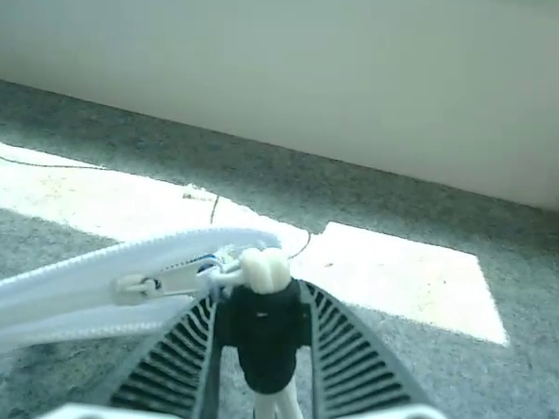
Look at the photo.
Verify: the surface at x=507, y=198 has smaller depth from the camera than the white bead at x=264, y=266.
1: Yes 2: No
2
What depth does the camera see the surface at x=190, y=141 at?
1: 86.8 centimetres 2: 15.8 centimetres 3: 49.2 centimetres 4: 27.9 centimetres
3
Is the pale wall at x=356, y=73 less than 20 centimetres from the camera?
1: Yes 2: No
2
Give the depth of the surface at x=508, y=194 relative to the camera.
1: 103.2 centimetres 2: 50.3 centimetres
2
depth of the surface at x=286, y=300
1: 11.3 centimetres 2: 3.2 centimetres 3: 6.0 centimetres
1
Which of these is closer to the viewer: the surface at x=194, y=368 or the surface at x=320, y=40?
1: the surface at x=320, y=40 2: the surface at x=194, y=368
2
How far would I have to move to get from the pale wall at x=356, y=73 to the white bead at x=264, y=266 in a straight line?
1: 83.7 centimetres 2: 183.6 centimetres 3: 17.4 centimetres 4: 38.2 centimetres
4
Range to the surface at x=407, y=403?
1: 7.7 centimetres 2: 37.2 centimetres 3: 17.0 centimetres
1
